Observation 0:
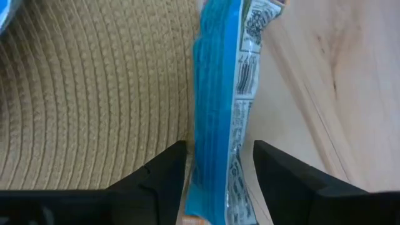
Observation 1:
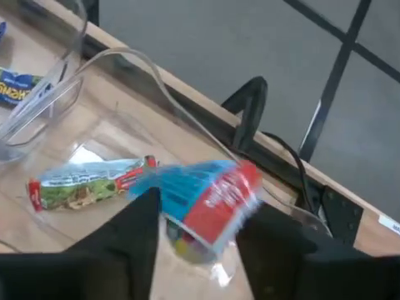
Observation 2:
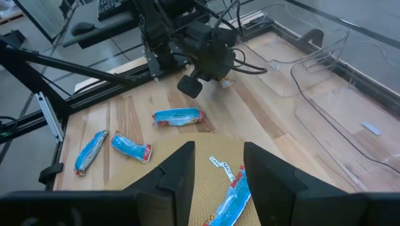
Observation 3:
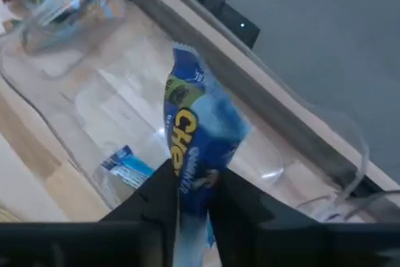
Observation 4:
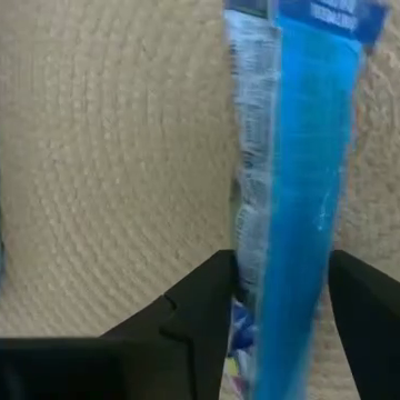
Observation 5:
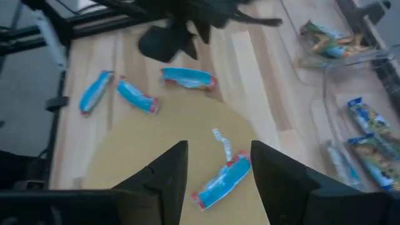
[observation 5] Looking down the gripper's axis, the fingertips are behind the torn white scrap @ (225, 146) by 26.3 cm.
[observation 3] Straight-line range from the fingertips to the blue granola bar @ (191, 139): 3.2 cm.
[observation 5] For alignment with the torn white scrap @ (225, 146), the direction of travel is right.
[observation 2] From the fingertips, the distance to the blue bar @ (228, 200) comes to 25.6 cm.
